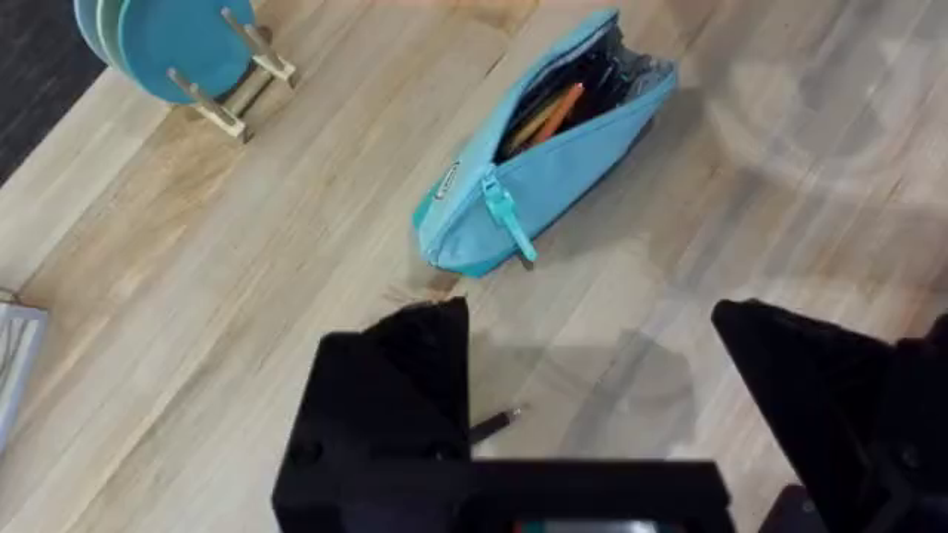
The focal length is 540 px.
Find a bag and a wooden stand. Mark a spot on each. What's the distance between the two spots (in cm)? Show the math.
Bag: at (498, 197), depth ≈ 36.5 cm
Wooden stand: at (225, 113), depth ≈ 46.4 cm
Offset in the image plane ≈ 24.5 cm
Depth offset = 46.4 - 36.5 = 9.9 cm
Total distance = √(offset in the image plane² + depth offset²) = √(24.5² + 9.9²) = 26.4 cm
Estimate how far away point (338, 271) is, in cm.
45.7
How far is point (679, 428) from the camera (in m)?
0.408
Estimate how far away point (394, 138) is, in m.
0.479
